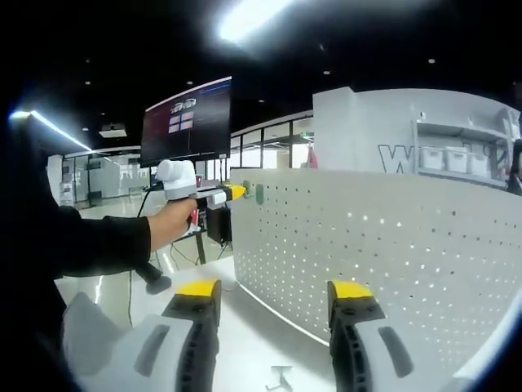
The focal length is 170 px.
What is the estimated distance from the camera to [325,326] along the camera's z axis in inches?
10.77

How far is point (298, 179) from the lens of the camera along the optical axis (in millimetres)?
297

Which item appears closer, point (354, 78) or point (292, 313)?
point (292, 313)

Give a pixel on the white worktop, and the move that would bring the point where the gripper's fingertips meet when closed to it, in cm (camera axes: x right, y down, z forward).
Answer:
(261, 342), offset (-3.2, 26.6, 16.4)

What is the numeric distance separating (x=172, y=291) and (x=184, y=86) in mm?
3098

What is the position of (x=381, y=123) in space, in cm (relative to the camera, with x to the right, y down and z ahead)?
(170.4, -116.9, 203.8)

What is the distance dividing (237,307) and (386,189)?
459mm

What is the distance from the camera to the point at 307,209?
11.38 inches

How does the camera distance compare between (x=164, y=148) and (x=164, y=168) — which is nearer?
(x=164, y=168)

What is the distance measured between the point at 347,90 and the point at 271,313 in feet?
10.040

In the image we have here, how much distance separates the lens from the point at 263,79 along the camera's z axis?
7.799 ft

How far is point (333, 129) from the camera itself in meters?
2.513

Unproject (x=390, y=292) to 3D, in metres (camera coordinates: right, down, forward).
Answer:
(0.178, 0.137, 0.183)

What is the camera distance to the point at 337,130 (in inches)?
97.48

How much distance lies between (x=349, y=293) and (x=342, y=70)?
2795 mm

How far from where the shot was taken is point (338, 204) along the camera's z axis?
0.245m

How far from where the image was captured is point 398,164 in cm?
197.2

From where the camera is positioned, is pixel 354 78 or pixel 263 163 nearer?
pixel 354 78
